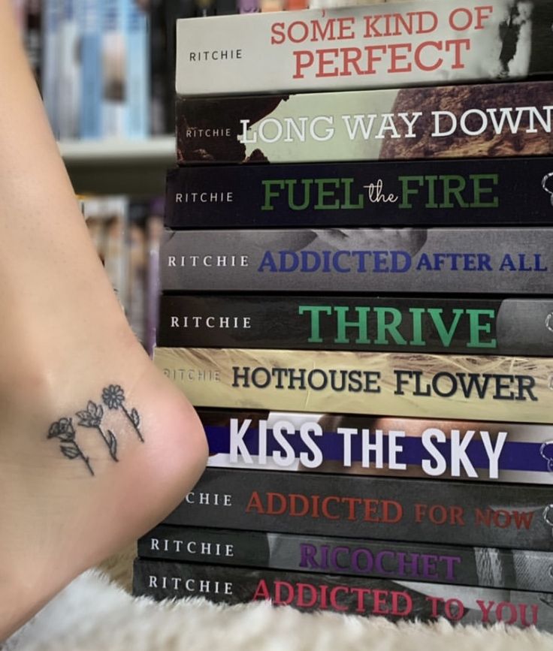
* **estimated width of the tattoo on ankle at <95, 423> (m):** 0.032
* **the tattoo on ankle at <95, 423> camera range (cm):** 36.9
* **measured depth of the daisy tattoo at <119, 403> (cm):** 37.5
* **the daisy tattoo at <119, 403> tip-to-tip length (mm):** 26
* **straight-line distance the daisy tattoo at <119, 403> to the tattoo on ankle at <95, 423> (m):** 0.012
